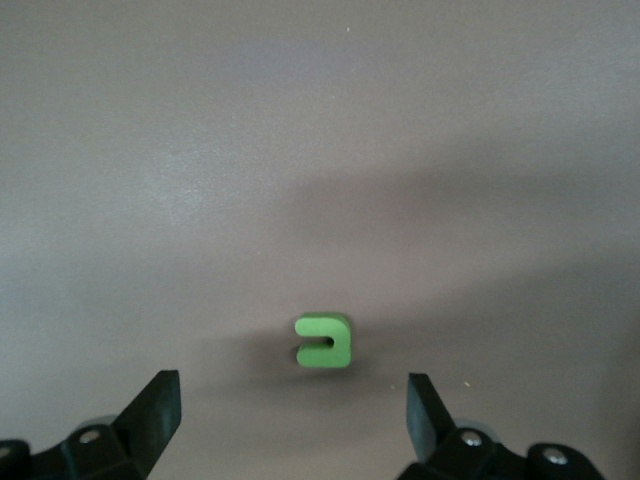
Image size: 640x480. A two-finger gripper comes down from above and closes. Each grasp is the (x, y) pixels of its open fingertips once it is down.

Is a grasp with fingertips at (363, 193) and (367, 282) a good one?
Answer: No

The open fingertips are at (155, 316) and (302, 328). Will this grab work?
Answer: No

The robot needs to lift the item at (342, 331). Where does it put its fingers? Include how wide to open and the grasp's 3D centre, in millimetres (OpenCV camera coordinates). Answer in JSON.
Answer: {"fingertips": [[274, 336], [375, 338]], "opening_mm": 46, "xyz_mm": [1, 44, 178]}

